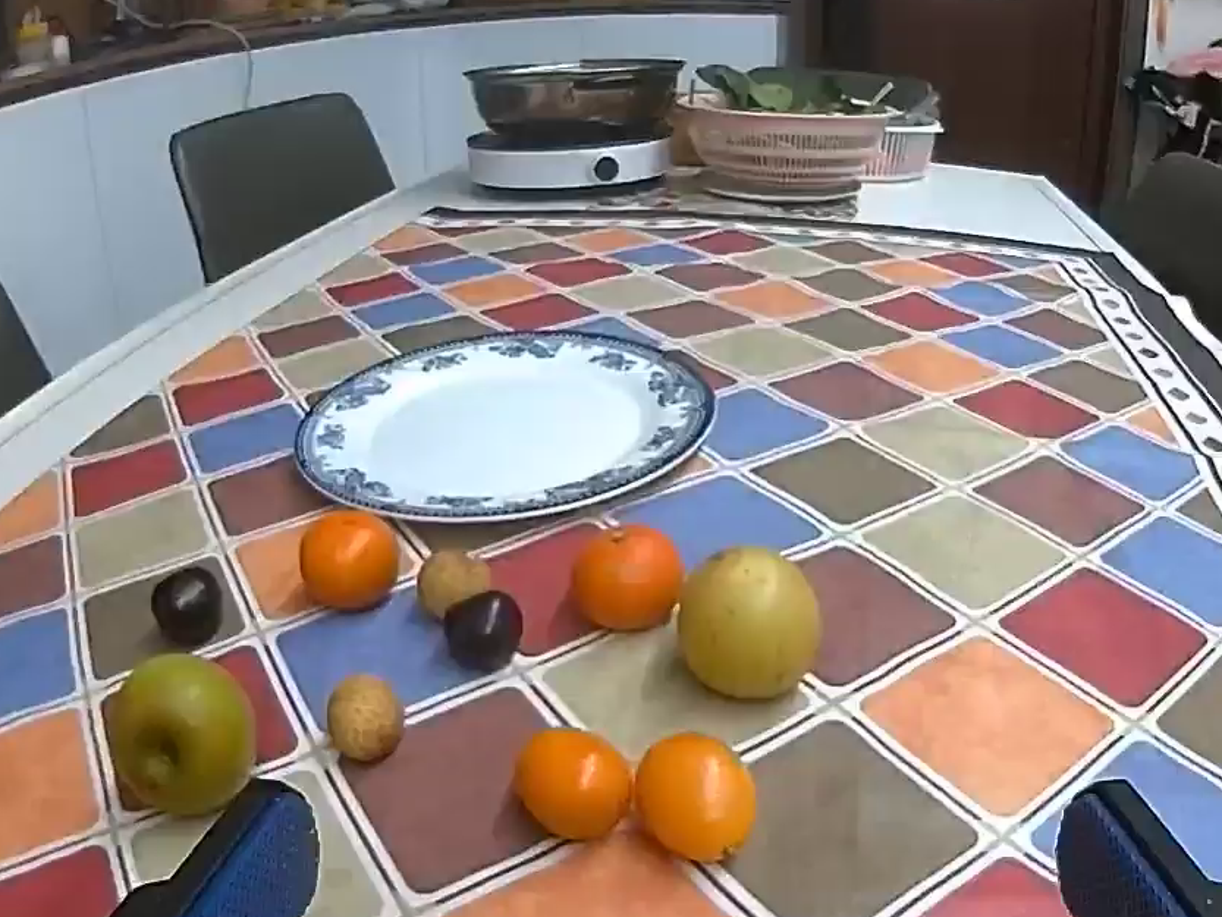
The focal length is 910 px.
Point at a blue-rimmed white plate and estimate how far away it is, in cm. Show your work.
Position in the image: (564, 417)
Endpoints: (296, 458), (711, 395)
Apparent size = sqrt((711 - 296)**2 + (458 - 395)**2) = 420 px
Actual size ~ 21.6 cm
Depth = focal length * actual size / apparent size = 910 * 21.6 / 420 = 46.8 cm
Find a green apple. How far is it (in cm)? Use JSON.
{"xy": [179, 715], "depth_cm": 22.9}
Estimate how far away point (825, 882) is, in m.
0.236
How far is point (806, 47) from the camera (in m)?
2.160
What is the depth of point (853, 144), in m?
0.894
